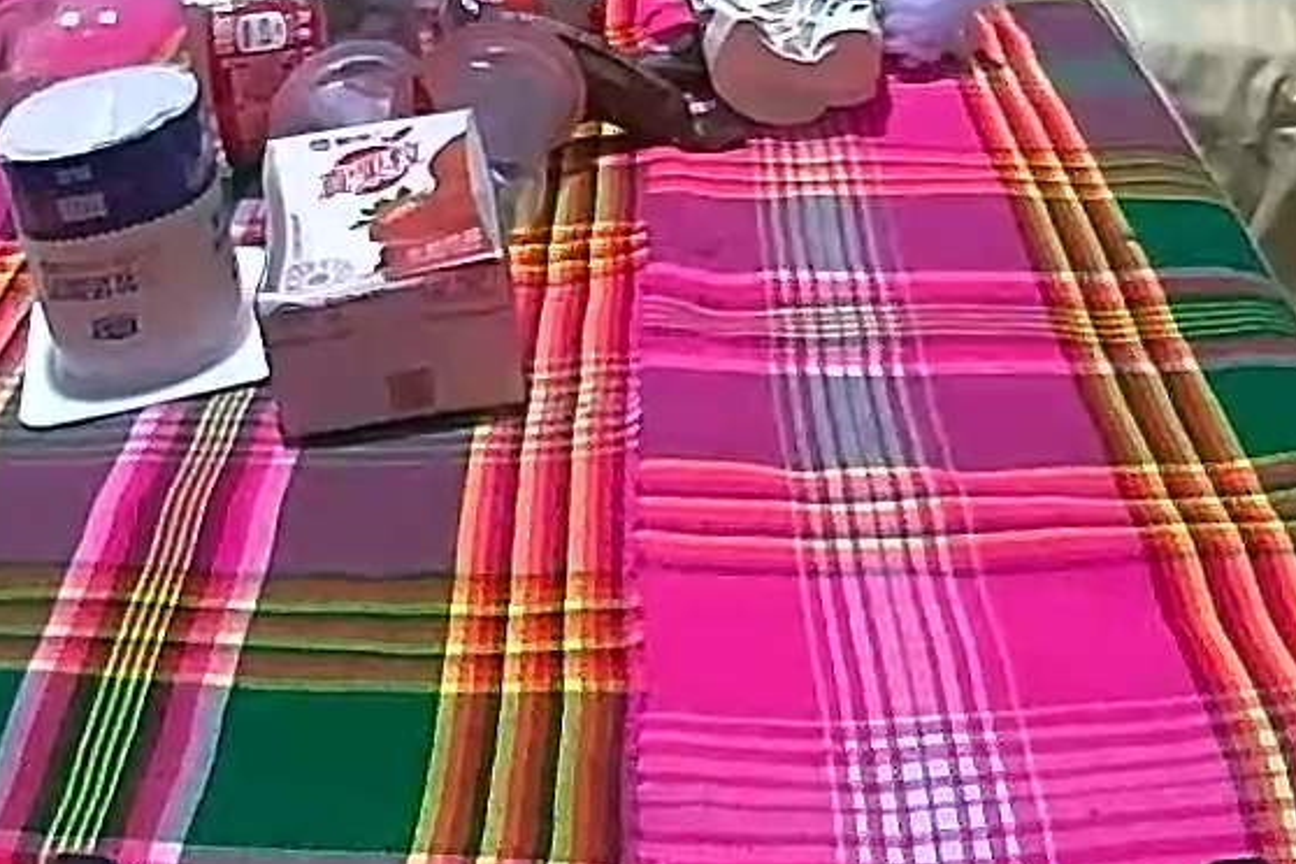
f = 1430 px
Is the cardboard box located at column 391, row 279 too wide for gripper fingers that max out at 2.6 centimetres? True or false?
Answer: true
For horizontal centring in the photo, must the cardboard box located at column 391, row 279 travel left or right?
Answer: right
